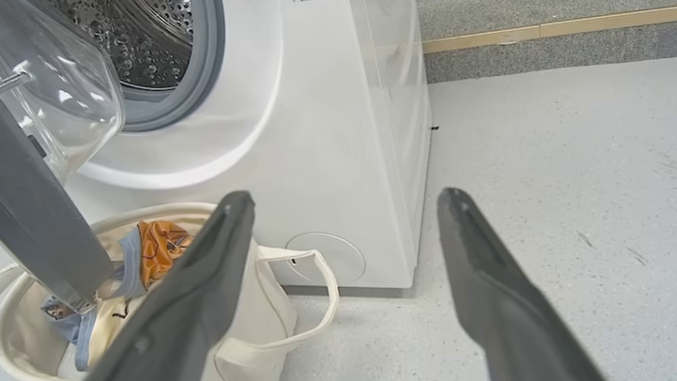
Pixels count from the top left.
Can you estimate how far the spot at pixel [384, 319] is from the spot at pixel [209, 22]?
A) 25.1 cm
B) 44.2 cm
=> B
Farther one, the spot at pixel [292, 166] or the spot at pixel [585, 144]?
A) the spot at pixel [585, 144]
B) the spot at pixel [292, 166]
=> A
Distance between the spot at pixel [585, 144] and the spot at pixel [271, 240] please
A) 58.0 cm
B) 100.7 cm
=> A
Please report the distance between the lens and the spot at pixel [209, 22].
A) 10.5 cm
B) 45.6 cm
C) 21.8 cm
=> B
